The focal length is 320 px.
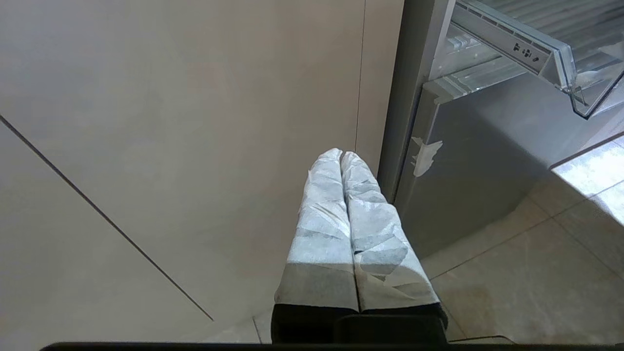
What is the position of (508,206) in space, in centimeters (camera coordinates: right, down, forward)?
(70.2, 11.3, 113.8)

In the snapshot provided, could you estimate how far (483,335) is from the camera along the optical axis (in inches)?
39.44

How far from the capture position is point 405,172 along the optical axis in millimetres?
690

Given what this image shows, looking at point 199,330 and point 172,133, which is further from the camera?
point 199,330

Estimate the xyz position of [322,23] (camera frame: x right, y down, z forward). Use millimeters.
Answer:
(15, -196, 415)

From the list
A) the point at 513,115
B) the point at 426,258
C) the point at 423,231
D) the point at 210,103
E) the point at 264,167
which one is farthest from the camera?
the point at 426,258

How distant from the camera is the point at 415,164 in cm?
64.6

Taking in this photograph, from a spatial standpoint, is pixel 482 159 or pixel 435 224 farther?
pixel 435 224

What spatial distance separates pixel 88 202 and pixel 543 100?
2.827 ft

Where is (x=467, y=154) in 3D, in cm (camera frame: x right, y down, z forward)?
(33.6, -4.5, 68.9)

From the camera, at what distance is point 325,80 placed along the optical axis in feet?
1.589

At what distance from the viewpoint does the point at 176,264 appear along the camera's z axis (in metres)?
0.666

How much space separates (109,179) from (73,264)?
0.210 metres

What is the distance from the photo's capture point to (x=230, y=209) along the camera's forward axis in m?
0.609

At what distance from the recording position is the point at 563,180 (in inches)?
52.30

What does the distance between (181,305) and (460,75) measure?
32.03 inches

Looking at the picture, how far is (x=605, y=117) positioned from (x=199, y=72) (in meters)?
1.476

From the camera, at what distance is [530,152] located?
0.859 m

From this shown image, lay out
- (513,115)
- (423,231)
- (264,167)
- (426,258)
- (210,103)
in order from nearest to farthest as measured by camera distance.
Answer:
(210,103)
(264,167)
(513,115)
(423,231)
(426,258)

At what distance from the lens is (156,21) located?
0.333 m

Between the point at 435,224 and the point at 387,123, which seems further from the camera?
the point at 435,224

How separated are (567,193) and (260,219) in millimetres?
1297

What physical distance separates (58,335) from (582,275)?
1.516 m
